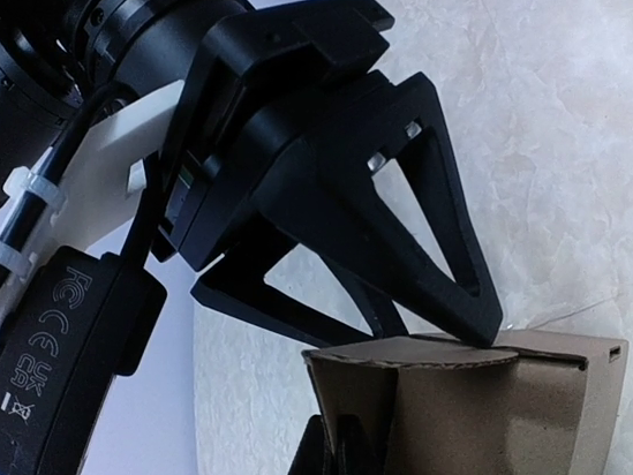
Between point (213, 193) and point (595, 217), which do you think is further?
point (595, 217)

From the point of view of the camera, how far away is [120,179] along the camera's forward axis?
0.306 feet

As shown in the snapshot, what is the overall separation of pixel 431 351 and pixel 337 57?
0.08 metres

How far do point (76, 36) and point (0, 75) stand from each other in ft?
0.10

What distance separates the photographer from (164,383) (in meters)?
0.61

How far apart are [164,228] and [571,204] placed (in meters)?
0.19

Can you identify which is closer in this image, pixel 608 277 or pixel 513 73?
pixel 608 277

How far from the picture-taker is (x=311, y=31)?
0.265 ft

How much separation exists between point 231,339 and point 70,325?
470 mm

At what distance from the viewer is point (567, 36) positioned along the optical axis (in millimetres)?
191

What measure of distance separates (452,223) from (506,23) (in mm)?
207

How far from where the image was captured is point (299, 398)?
0.36 m

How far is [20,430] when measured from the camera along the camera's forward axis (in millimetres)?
55

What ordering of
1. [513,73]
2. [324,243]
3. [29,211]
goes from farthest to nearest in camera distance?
1. [513,73]
2. [324,243]
3. [29,211]

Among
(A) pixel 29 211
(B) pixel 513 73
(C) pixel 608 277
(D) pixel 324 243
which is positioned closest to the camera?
(A) pixel 29 211

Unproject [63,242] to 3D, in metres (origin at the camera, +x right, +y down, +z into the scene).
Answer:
(-0.058, 0.001, 0.081)

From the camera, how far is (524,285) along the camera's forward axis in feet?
0.66

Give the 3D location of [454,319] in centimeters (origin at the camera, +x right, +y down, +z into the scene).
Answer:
(3.6, 2.2, 10.2)

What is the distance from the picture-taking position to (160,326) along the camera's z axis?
2.127ft

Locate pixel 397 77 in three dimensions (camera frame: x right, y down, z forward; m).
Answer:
(0.068, -0.136, 0.324)

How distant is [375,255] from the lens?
89 mm

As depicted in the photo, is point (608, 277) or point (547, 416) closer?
point (547, 416)
